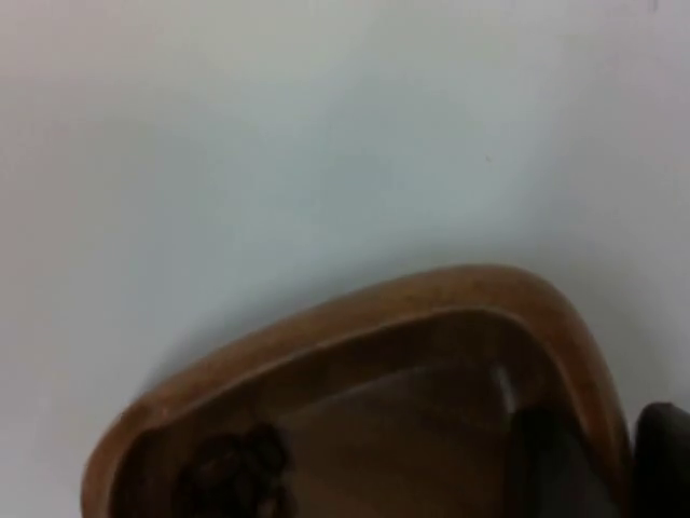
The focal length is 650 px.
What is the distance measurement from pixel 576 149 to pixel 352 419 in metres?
0.073

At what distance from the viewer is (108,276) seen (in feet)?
0.475

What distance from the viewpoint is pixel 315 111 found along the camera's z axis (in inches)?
5.74

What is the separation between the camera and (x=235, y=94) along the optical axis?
0.148m

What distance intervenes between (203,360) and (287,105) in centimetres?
5.9

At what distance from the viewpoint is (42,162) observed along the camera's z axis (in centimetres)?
14.9

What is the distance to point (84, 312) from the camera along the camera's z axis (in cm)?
14.4

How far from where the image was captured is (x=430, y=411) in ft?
0.412

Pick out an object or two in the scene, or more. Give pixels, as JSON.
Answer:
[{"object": "cup", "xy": [356, 323]}]

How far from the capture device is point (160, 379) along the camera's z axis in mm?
140

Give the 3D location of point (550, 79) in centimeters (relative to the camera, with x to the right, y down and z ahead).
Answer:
(4.4, -4.3, 14.2)

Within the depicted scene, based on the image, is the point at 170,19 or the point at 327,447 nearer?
the point at 327,447

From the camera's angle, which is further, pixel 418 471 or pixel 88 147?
pixel 88 147

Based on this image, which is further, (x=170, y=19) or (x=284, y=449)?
(x=170, y=19)

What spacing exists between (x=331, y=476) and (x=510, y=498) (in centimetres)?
3.4

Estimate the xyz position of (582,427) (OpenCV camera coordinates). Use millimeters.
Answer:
(41, 26, 114)

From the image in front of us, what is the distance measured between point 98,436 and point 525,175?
0.348 ft

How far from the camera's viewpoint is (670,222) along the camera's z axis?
5.36 inches
